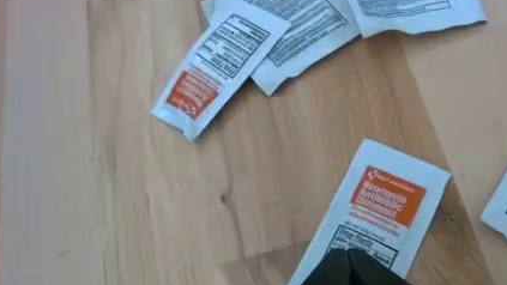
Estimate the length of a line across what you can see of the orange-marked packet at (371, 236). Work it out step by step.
Actual span ≈ 3.1 cm
Edges: (327, 213), (413, 258)
Span in pixels = √((413 − 327)² + (258 − 213)²) = 97 px
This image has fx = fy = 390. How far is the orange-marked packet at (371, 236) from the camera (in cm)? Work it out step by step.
Distance = focal length × actual span ÷ span in pixels = 390 × 3.1 ÷ 97 = 12.5 cm
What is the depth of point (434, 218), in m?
0.12
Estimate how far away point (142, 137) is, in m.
0.15
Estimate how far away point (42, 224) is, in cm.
14.9
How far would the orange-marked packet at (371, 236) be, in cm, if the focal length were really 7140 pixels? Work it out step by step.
Distance = focal length × actual span ÷ span in pixels = 7140 × 3.1 ÷ 97 = 228.2 cm
